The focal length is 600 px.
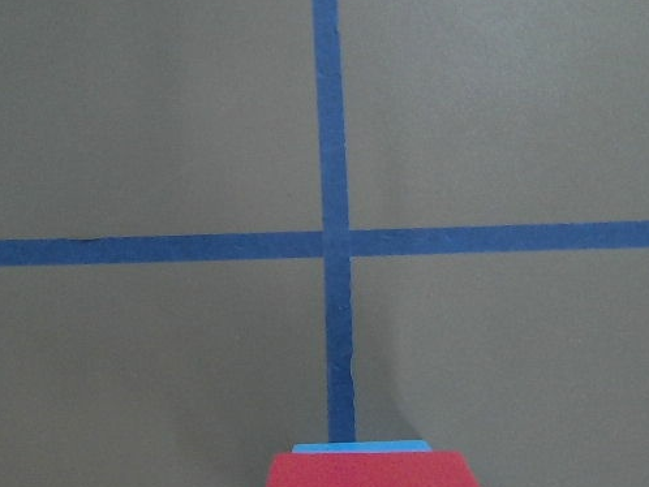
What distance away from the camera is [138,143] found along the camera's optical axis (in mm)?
233

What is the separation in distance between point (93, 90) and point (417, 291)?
0.481ft

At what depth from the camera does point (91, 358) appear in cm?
22.4

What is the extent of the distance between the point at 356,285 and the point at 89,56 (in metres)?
0.137

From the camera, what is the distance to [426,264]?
0.741 feet

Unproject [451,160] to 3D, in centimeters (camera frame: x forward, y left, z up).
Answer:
(23.0, -4.8, 3.1)

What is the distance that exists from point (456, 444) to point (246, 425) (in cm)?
7.7

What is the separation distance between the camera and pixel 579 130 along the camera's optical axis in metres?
0.231

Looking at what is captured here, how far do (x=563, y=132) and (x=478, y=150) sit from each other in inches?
1.30

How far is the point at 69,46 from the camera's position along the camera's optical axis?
0.782 feet

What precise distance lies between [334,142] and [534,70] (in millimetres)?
82

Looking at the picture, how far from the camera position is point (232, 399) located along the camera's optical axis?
0.222m

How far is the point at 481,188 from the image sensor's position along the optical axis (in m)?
0.229

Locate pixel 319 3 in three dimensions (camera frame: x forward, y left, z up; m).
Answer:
(0.238, 0.002, 0.094)

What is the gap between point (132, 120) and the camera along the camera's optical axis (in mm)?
235

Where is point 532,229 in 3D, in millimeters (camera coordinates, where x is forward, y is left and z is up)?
(226, -78, 5)

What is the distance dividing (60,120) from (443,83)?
0.487 feet

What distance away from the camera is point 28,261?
0.229 meters
